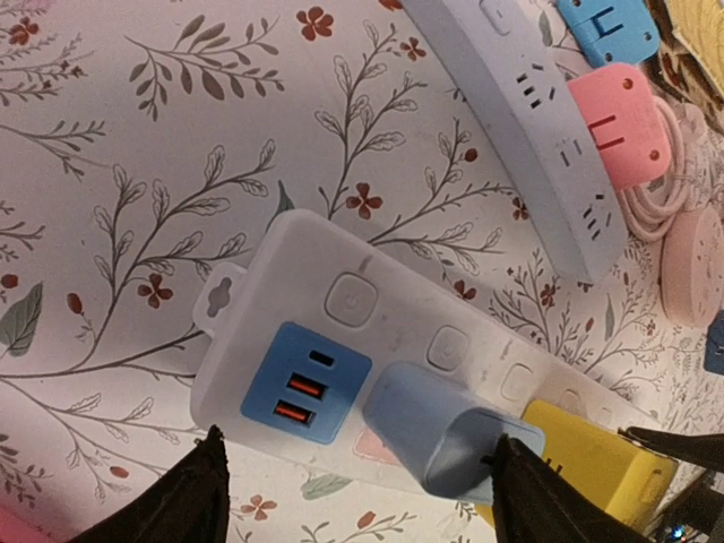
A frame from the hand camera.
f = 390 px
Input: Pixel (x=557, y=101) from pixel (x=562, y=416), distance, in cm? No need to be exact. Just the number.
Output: 14
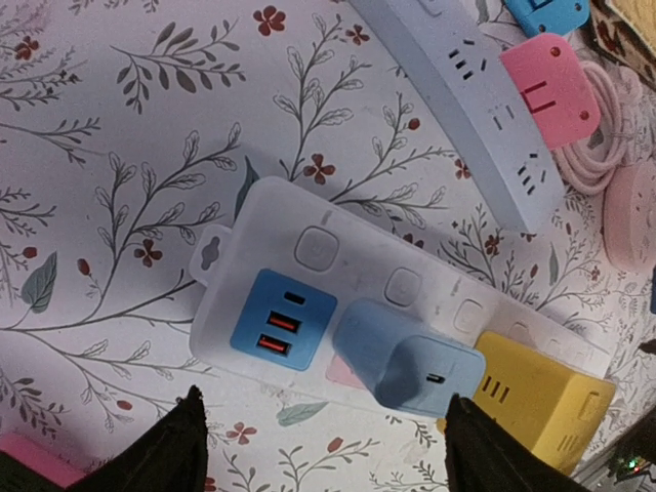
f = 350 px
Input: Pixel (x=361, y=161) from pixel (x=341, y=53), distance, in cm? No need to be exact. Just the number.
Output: 6
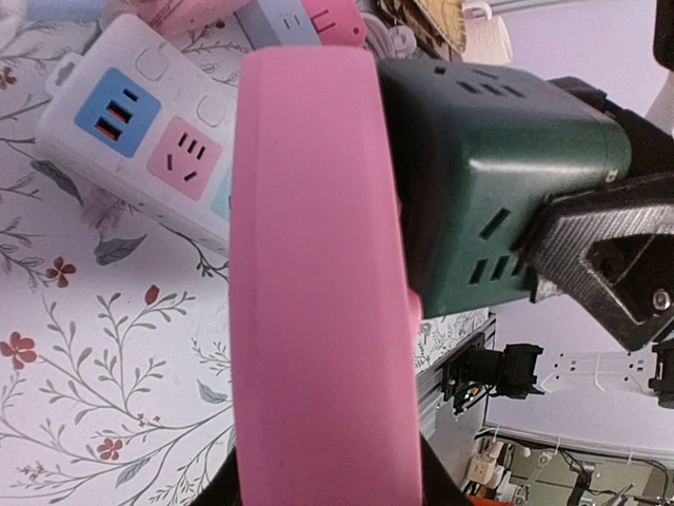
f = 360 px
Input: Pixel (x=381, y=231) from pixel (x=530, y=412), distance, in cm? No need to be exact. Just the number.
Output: 87
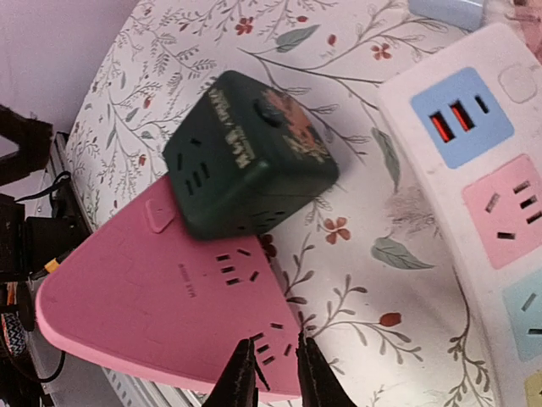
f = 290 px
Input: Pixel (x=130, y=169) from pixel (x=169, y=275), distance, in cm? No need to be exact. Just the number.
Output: 17
